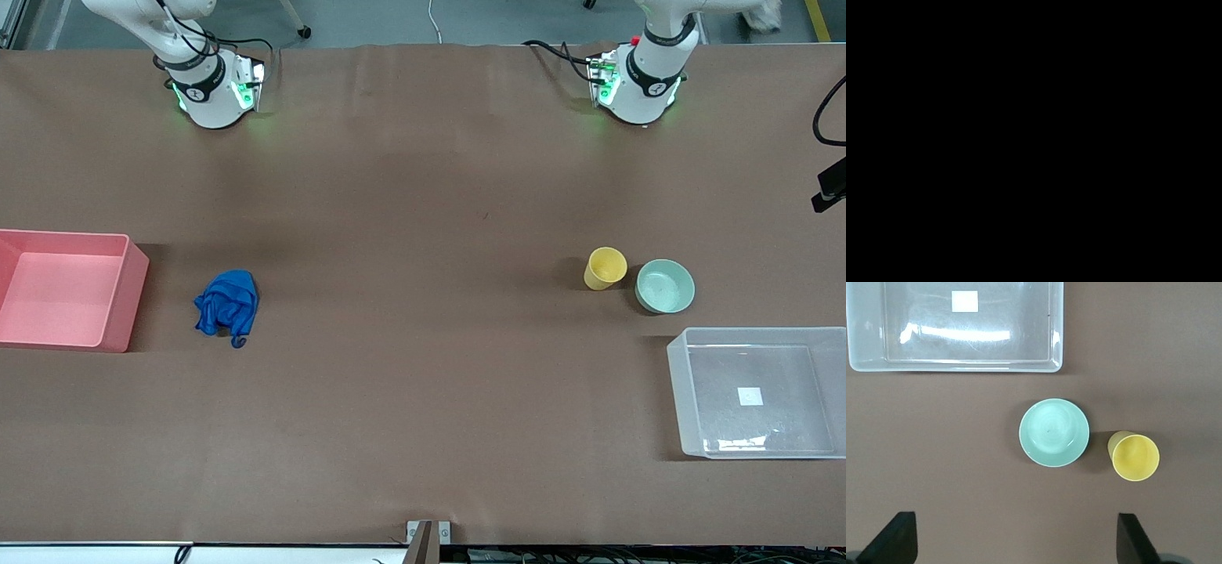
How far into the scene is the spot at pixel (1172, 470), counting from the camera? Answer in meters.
0.636 m
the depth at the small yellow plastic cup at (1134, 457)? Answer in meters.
0.609 m
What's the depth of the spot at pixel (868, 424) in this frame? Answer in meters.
0.623 m
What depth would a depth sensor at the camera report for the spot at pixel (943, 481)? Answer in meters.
0.642 m
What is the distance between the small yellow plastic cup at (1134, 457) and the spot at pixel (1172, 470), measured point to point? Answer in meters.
0.088 m
